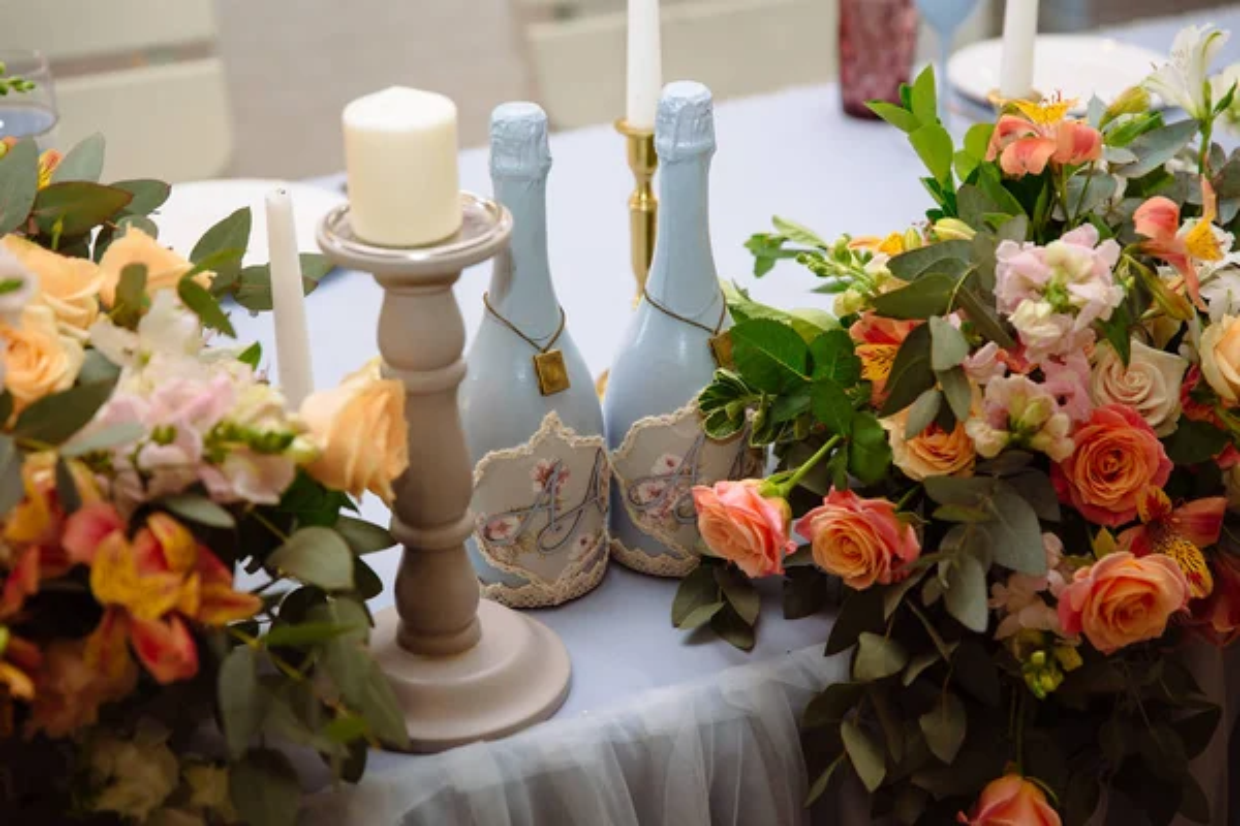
Question: What's the span of the blue champagne bottle at x=532, y=405 along its longest direction (m)?
Answer: About 0.30 meters

Question: How long do you think the beige wooden candlestick holder is (m)?
Answer: About 0.28 meters

Question: How wide does the alstroemeria flower at x=153, y=591 measure (m)?
Answer: About 0.08 meters

